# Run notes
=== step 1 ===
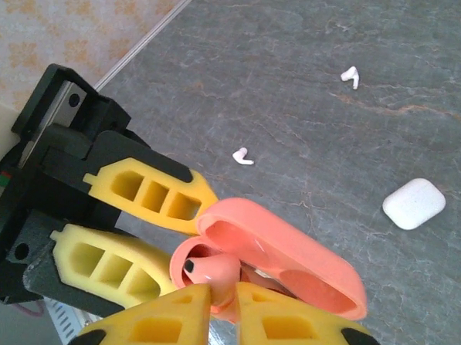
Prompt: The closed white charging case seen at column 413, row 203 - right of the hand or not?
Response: Yes.

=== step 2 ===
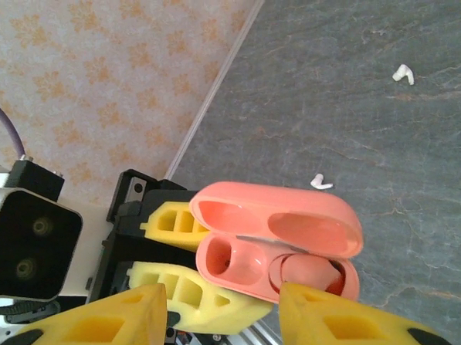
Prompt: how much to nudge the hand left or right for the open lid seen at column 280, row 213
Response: Right: 0.7 inches.

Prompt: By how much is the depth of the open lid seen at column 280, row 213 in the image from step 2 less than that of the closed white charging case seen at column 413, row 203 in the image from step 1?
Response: 9.5 inches.

